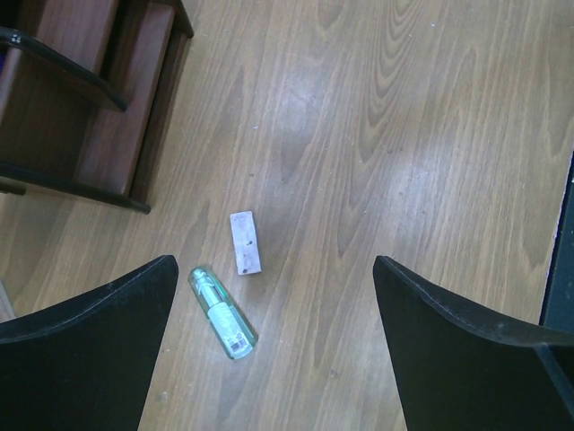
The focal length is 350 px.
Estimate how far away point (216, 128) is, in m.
0.33
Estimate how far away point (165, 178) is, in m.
0.33
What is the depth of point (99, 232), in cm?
32.3
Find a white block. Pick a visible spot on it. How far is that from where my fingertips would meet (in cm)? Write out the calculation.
Where the fingertips would meet: pixel (274, 264), depth ~ 14.9 cm
White block: pixel (244, 233), depth ~ 31.0 cm
Ahead = object depth - fingertip depth = 31.0 - 14.9 = 16.1 cm
Right of the fingertips ~ -3.3 cm
Down from the fingertips ~ -0.6 cm
Straight-line distance = sqrt(ahead**2 + right**2 + down**2) = sqrt(16.1**2 + (-3.3)**2 + (-0.6)**2) = 16.4 cm
